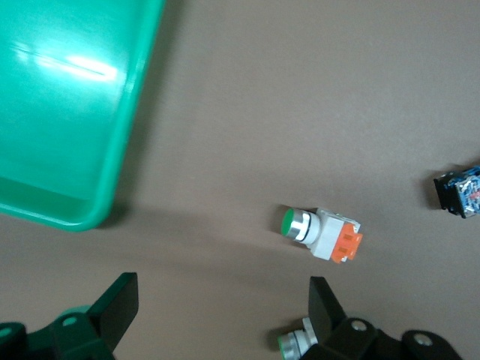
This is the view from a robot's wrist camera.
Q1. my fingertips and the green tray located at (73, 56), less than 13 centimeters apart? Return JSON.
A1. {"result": false}

